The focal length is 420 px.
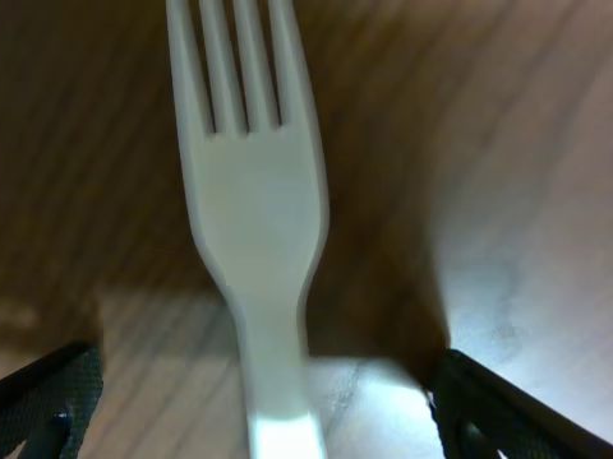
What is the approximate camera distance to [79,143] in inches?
3.08

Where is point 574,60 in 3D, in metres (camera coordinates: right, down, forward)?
(0.049, -0.031, 0.080)

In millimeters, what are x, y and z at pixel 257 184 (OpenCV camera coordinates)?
(-10, -9, 81)

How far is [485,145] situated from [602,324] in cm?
4.9

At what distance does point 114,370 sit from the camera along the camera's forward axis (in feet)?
0.307

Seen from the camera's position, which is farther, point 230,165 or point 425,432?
point 425,432

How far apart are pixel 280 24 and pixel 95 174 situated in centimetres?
4.7

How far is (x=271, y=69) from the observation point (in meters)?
0.077

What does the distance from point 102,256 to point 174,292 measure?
1.7 centimetres

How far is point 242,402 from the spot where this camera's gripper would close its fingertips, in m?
0.009

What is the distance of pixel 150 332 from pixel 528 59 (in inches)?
3.72

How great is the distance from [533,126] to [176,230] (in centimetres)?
7.3

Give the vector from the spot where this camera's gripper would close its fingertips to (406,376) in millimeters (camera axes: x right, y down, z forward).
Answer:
(33, 0, 4)

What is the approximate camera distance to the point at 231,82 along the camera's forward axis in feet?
0.252

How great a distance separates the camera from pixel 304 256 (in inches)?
3.36

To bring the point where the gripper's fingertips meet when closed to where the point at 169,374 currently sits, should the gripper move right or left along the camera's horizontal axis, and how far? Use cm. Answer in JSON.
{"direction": "left", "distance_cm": 2.2}

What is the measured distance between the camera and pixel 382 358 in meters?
0.097

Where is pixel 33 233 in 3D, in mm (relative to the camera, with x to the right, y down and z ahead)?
(-59, 1, 83)

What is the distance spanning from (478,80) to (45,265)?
9.6 cm

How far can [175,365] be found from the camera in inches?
3.71

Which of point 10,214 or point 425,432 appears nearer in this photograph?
point 10,214

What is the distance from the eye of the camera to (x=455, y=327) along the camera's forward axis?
0.096 meters

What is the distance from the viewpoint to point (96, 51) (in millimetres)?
74

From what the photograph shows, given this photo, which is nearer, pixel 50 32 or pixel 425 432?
pixel 50 32
